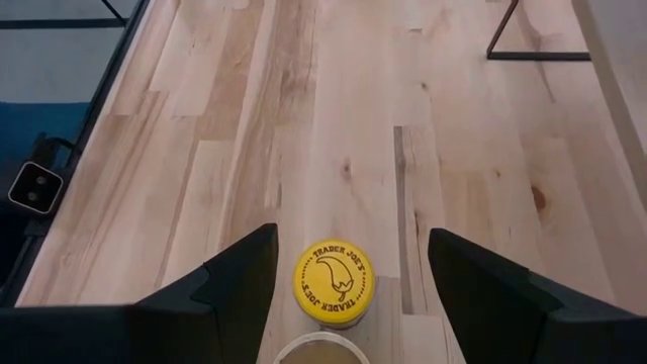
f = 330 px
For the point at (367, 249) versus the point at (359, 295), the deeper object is the point at (367, 249).
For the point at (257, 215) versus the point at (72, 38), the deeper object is the point at (72, 38).
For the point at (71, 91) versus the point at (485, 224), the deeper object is the point at (71, 91).
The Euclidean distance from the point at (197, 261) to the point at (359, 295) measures 19 cm.
